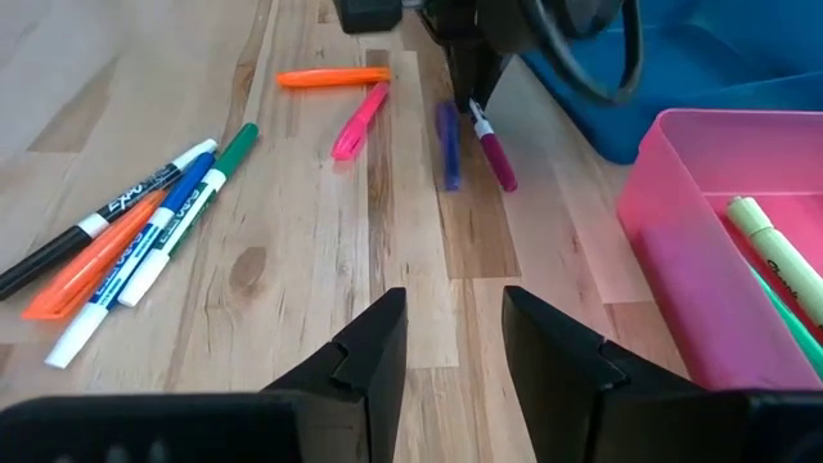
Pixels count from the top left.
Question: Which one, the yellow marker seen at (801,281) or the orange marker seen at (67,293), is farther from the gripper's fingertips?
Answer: yellow marker

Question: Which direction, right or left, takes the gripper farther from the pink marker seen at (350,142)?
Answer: right

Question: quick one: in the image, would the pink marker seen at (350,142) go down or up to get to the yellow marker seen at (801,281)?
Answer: down

